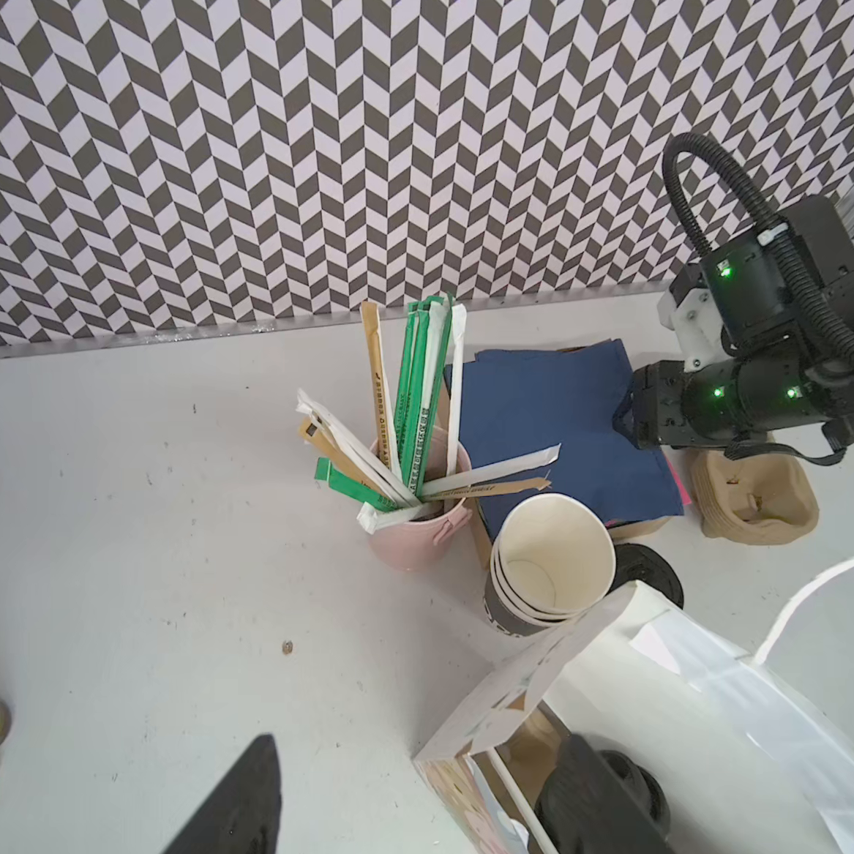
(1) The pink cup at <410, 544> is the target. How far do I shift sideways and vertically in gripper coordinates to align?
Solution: It's 1.6 centimetres right and 17.0 centimetres down.
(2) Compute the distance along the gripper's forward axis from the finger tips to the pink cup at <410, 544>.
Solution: Around 30.9 centimetres to go.
